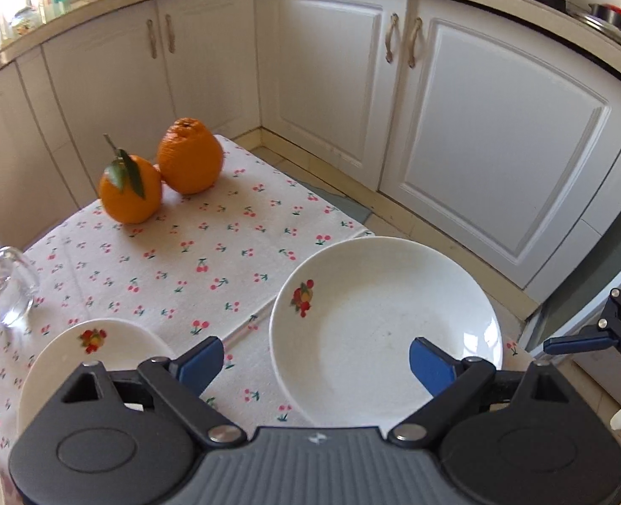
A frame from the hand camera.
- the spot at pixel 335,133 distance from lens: 104.7 cm
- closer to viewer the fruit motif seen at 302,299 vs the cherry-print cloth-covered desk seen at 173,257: the fruit motif
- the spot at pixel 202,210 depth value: 35.6 cm
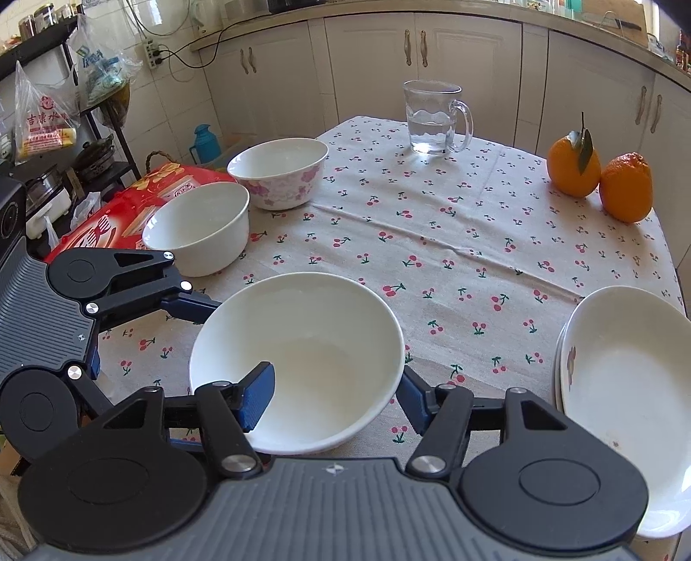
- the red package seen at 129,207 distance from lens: 49.0 cm
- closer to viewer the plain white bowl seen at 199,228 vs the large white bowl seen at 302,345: the large white bowl
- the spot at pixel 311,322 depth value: 18.1 cm
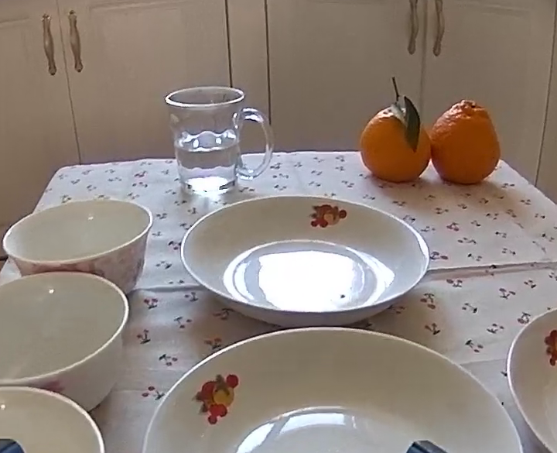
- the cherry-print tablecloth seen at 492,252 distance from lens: 49.4 cm
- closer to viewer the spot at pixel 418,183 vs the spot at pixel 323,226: the spot at pixel 323,226
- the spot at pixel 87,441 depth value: 23.1 cm
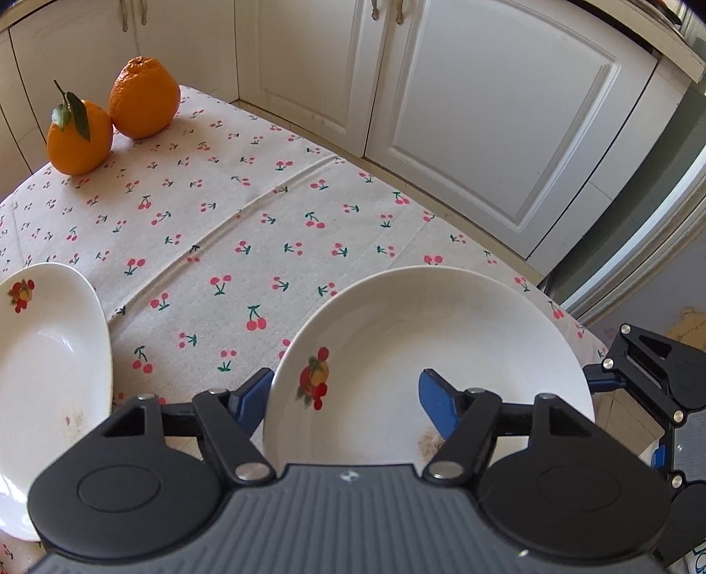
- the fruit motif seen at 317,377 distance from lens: 15.1 cm
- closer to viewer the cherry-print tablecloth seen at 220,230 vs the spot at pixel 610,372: the spot at pixel 610,372
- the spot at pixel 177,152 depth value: 26.8 cm
